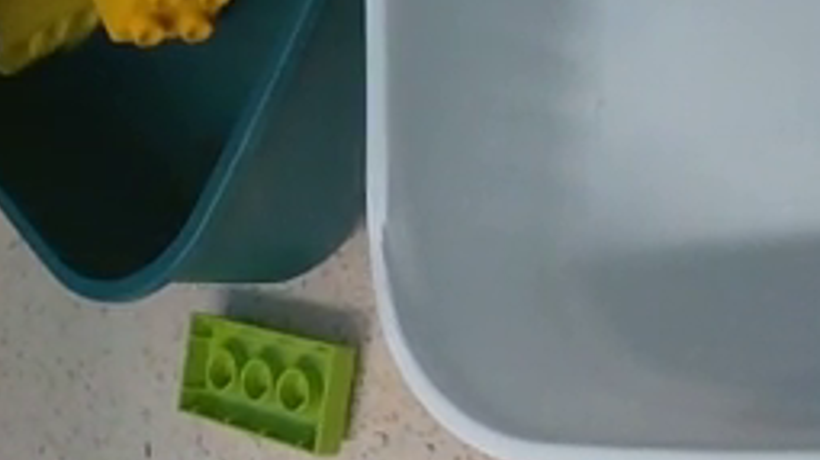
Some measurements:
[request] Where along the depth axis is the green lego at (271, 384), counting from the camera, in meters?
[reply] 0.367 m or so.
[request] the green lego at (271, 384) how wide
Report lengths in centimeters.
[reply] About 3.1 cm.
